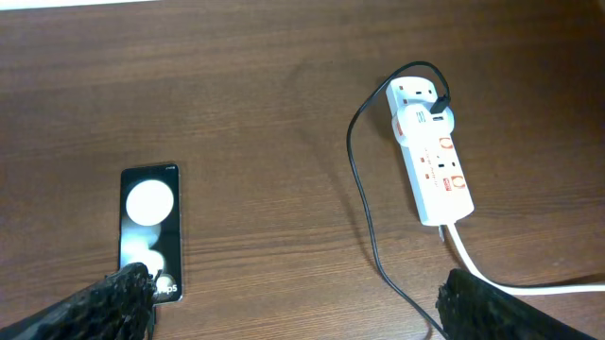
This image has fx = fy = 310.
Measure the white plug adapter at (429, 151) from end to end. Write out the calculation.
True size ≈ 21.0 cm
Endpoints: (412, 76), (446, 224)
Size in the image = √((446 - 412)² + (224 - 76)²) = 152 px
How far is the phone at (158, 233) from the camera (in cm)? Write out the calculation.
True size ≈ 7.1 cm
Endpoints: (120, 234), (181, 233)
Size in the image = √((181 - 120)² + (234 - 233)²) = 61 px
Depth = focal length · true size / size in the image = 310 · 7.1 / 61 = 36.1 cm
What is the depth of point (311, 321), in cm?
34.9
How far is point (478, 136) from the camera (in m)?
0.445
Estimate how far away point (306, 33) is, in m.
0.491
